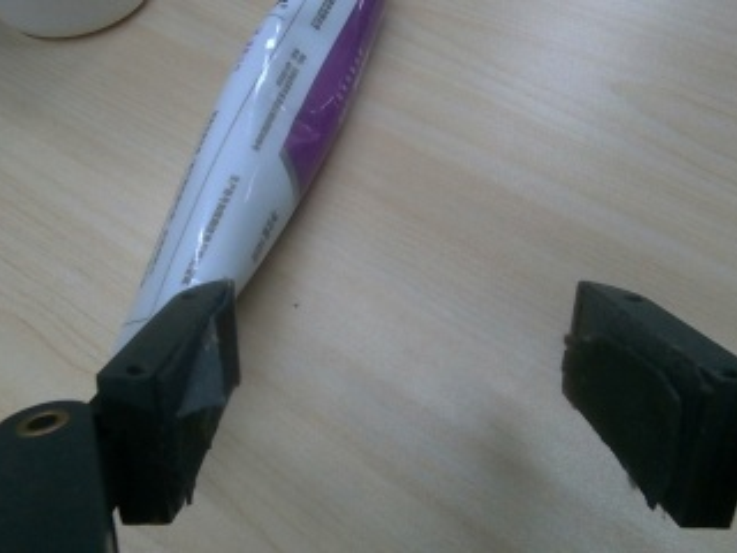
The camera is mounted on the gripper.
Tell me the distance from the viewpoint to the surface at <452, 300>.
14.5 centimetres
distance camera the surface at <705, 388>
6.4 centimetres
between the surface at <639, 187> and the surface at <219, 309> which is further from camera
The surface at <639, 187>
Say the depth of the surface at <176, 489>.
6.7 centimetres
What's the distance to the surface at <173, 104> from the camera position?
18.4 centimetres
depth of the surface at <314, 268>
15.0 centimetres
